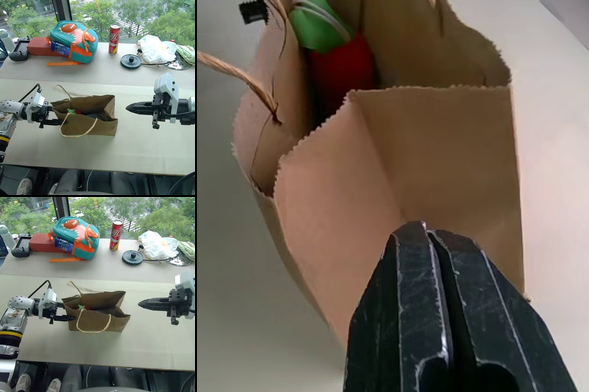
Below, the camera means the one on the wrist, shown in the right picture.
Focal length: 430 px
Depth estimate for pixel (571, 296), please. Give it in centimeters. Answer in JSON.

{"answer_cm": 23.7}

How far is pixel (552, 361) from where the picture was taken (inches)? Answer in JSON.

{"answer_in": 2.4}

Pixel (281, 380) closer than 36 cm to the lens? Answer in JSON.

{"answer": true}

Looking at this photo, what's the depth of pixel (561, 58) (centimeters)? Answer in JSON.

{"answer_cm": 36.0}

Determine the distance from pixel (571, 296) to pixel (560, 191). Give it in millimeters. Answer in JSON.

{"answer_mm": 73}

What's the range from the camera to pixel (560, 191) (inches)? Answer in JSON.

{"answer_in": 11.0}

